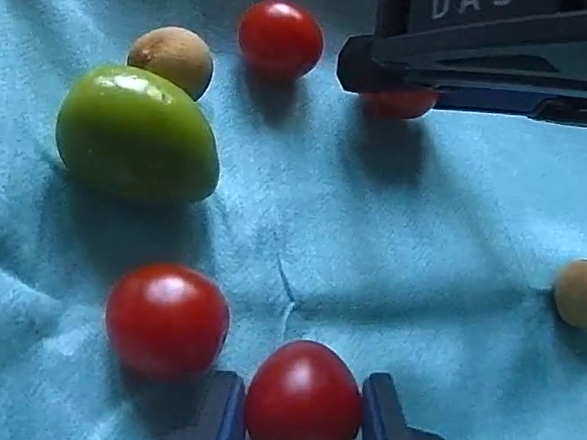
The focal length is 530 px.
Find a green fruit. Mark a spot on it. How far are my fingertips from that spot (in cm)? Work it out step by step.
Where the fingertips would meet: pixel (310, 396), depth ≈ 13.1 cm
Green fruit: pixel (128, 132), depth ≈ 11.9 cm
Ahead = object depth - fingertip depth = 11.9 - 13.1 = -1.2 cm
Right of the fingertips ≈ -4.3 cm
Down from the fingertips ≈ -6.4 cm
Total distance = √(ahead² + right² + down²) = √((-1.2)² + (-4.3)² + (-6.4)²) = 7.8 cm
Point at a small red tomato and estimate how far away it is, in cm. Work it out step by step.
Location: (167, 316)
Opposite edges: (105, 321), (229, 321)
Apparent size = 229 - 105 = 124 px
True size ≈ 2.8 cm
Distance from the camera = focal length × true size / apparent size = 530 × 2.8 / 124 = 12.0 cm
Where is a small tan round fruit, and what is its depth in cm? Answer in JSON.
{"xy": [176, 54], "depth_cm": 14.0}
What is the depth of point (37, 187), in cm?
11.9
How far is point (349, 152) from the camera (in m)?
0.173
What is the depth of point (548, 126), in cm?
21.9
